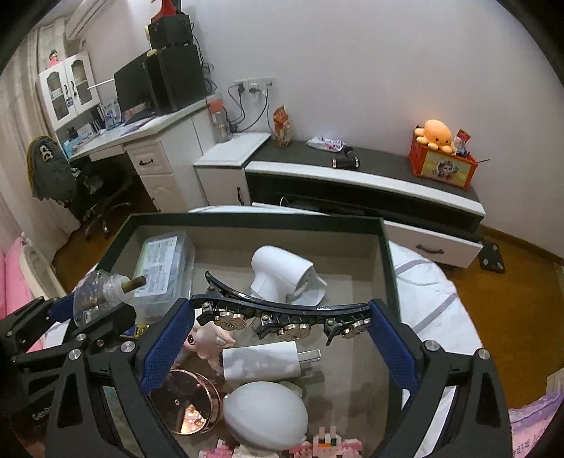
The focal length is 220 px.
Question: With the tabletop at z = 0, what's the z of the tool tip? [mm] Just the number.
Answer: 56

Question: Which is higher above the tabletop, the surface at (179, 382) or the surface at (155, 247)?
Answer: surface at (179, 382)

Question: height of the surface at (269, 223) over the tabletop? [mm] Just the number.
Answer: 41

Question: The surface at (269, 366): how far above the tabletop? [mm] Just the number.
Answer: 40

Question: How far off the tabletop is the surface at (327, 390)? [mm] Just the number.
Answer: 0

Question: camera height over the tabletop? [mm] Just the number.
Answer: 177

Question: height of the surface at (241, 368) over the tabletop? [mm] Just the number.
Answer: 42

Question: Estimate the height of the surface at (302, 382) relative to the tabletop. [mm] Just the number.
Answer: 0

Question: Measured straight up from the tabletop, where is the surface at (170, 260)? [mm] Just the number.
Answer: 32

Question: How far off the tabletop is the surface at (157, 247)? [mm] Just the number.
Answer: 31

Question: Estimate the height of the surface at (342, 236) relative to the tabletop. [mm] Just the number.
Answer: 32

